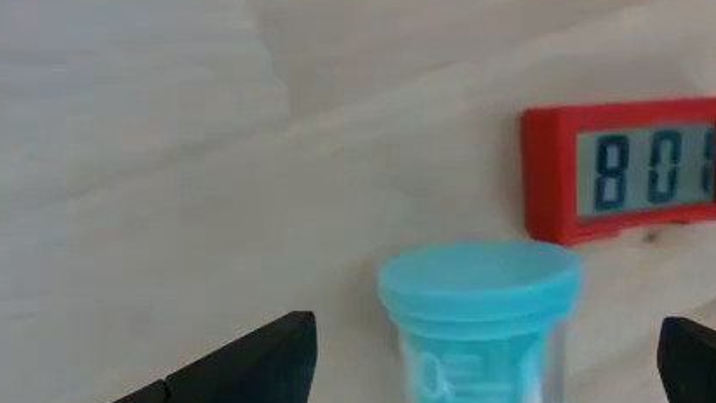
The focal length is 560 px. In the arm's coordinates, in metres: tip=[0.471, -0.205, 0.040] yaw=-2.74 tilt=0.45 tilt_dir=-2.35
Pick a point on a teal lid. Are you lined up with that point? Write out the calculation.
Teal lid: at (471, 280)
Where the gripper would land: (467, 326)
Offset right in the picture: about 0.004 m
Offset up in the picture: about 0.008 m
Picture right, in the arm's axes = (cos(yaw), sin(yaw)) = (cos(-2.74), sin(-2.74)) = (-0.920, -0.391)
Picture up, in the arm's axes = (-sin(yaw), cos(yaw)) = (0.391, -0.920)
Move = offset right * picture right + offset up * picture up = 0.004 * (-0.920, -0.391) + 0.008 * (0.391, -0.920) = (-0.001, -0.009) m
Target = tip + move = (0.471, -0.205) + (-0.001, -0.009) = (0.470, -0.214) m
Length of the move = sqrt((-0.001)^2 + (-0.009)^2) = 0.009 m
Lined up (within 0.02 m)? 0.009 < 0.02, so yes
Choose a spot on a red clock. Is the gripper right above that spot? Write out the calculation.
Red clock: at (638, 164)
Where the gripper would land: (467, 326)
Offset right in the picture: about 0.057 m
Offset up in the picture: about 0.031 m
Picture right, in the arm's axes = (cos(yaw), sin(yaw)) = (cos(-2.74), sin(-2.74)) = (-0.920, -0.391)
Picture up, in the arm's axes = (-sin(yaw), cos(yaw)) = (0.391, -0.920)
Move = offset right * picture right + offset up * picture up = 0.057 * (-0.920, -0.391) + 0.031 * (0.391, -0.920) = (-0.040, -0.051) m
Target = tip + move = (0.471, -0.205) + (-0.040, -0.051) = (0.431, -0.256) m
Length of the move = sqrt((-0.040)^2 + (-0.051)^2) = 0.065 m
Lined up (within 0.02 m)? 0.065 >= 0.02, so no
